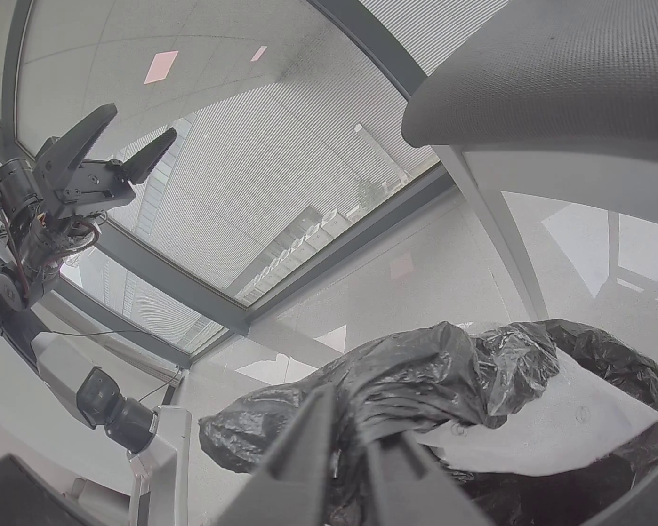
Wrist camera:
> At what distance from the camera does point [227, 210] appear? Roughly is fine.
99cm
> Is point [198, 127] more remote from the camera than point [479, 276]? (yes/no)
Yes
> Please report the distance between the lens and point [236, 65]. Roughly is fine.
62cm
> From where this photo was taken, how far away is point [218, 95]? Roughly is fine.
70cm
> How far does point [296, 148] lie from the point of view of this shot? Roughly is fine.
80cm
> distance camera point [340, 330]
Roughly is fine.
78cm
